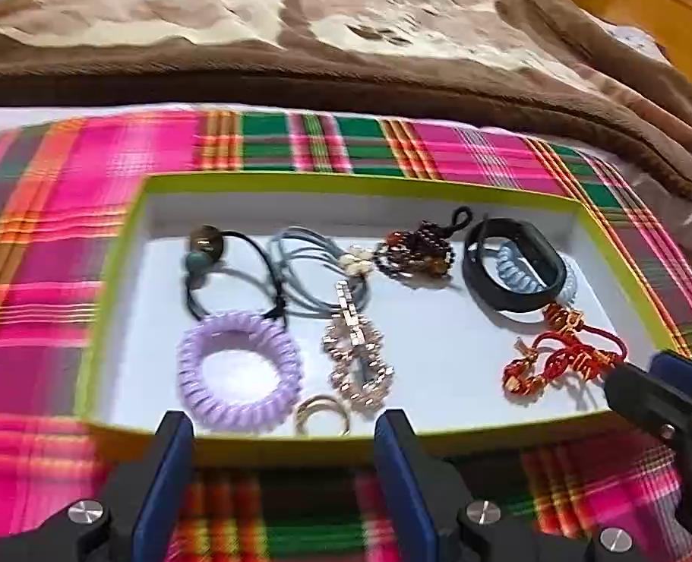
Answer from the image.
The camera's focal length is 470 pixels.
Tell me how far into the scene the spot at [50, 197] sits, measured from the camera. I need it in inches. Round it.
10 in
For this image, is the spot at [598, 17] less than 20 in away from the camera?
No
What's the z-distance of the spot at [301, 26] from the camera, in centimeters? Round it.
82 cm
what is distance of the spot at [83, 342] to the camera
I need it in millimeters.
188 mm
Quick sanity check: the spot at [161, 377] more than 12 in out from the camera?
No
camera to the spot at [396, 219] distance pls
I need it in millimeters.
273 mm
